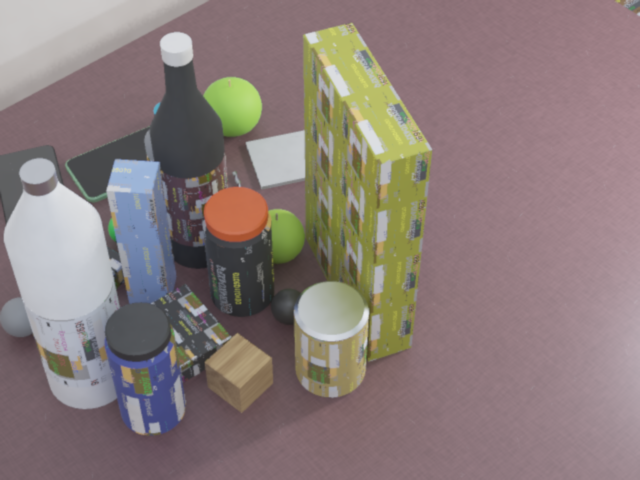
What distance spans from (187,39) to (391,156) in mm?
250

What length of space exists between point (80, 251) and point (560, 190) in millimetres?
630

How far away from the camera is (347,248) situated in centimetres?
120.5

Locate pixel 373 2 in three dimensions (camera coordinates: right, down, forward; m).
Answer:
(0.075, -0.333, 1.649)

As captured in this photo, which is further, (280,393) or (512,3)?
(512,3)

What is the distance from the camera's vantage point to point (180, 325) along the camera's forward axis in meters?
1.251

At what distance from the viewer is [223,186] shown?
126.9 centimetres

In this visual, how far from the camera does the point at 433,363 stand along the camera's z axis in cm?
125.6

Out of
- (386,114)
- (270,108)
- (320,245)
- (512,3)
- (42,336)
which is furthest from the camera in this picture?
(512,3)

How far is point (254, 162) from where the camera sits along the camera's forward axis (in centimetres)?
144.1

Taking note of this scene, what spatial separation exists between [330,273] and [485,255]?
187 mm

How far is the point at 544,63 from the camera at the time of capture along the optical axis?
1567mm

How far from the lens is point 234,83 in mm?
1440

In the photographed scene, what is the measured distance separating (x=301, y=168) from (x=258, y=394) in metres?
0.328

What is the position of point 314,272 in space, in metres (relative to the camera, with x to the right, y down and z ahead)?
(-0.006, 0.037, 1.336)

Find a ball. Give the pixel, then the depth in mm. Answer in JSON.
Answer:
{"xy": [15, 318], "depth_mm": 1247}

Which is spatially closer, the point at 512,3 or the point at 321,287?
the point at 321,287

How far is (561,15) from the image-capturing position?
163.2cm
